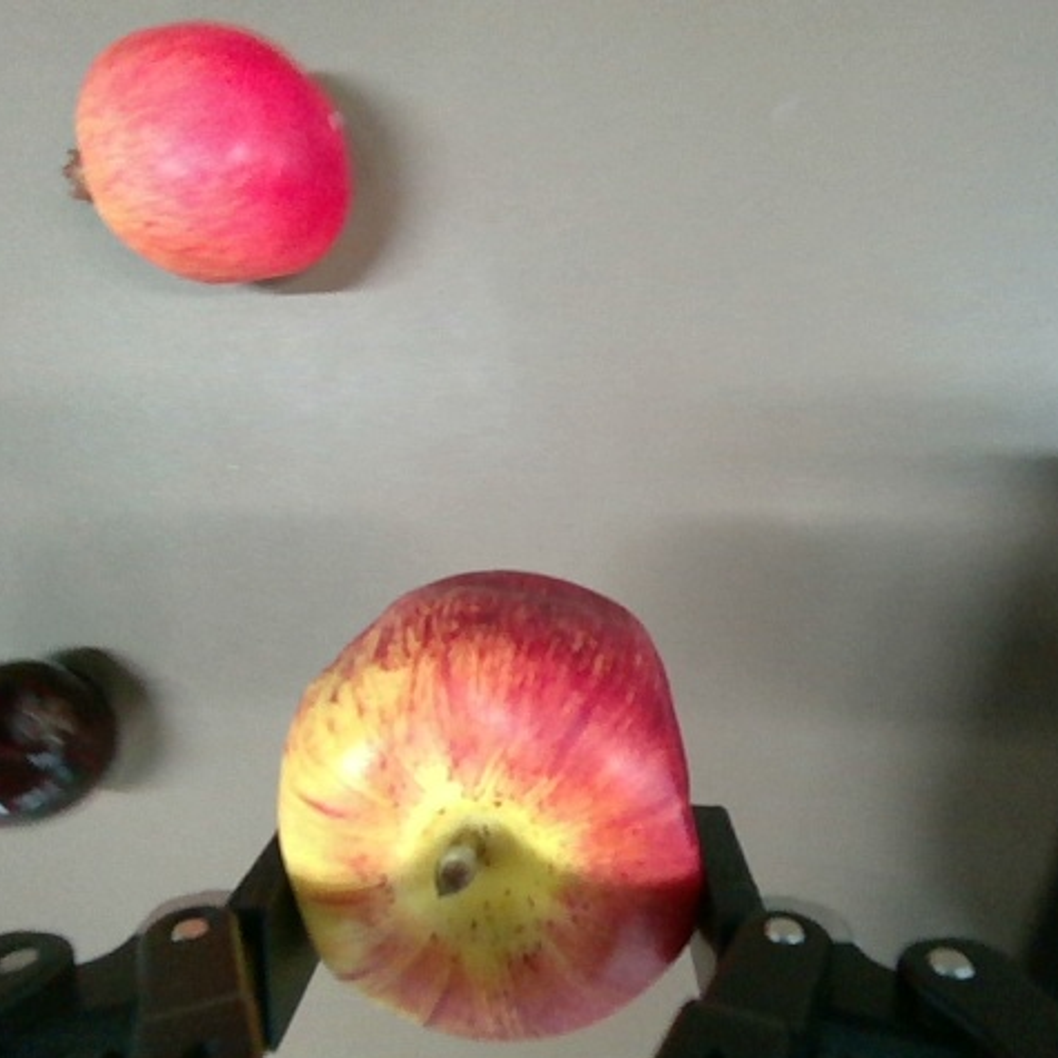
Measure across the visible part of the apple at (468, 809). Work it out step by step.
True span ≈ 6.1 cm
Endpoints: (279, 836), (687, 779)
Span in the image = √((687 − 279)² + (836 − 779)²) = 412 px
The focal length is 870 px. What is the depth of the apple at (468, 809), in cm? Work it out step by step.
Depth = focal length × true span ÷ span in the image = 870 × 6.1 ÷ 412 = 12.9 cm
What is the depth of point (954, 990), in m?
0.099
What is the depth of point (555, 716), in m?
0.120
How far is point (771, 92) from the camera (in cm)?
28.3
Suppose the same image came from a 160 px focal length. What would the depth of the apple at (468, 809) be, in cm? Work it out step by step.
Depth = focal length × true span ÷ span in the image = 160 × 6.1 ÷ 412 = 2.4 cm
